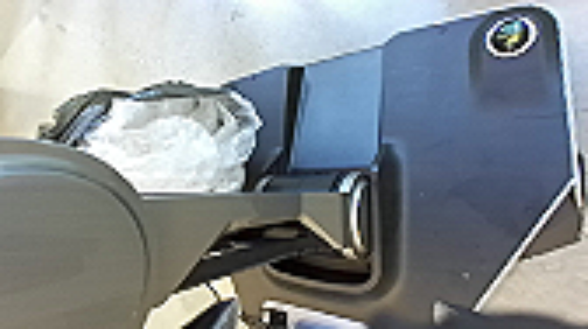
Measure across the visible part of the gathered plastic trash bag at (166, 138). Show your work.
Actual size ≈ 27.5 cm
Endpoints: (43, 138), (253, 138)
Size in the image = 253 - 43 = 210 px
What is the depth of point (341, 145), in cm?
52.6
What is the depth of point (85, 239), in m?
0.172
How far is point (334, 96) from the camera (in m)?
0.549
